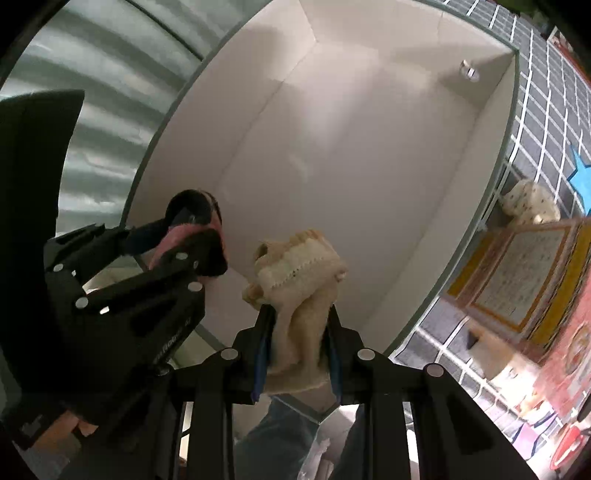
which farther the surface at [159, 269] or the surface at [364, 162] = The surface at [364, 162]
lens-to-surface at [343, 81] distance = 18.4 centimetres
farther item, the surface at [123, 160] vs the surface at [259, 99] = The surface at [123, 160]
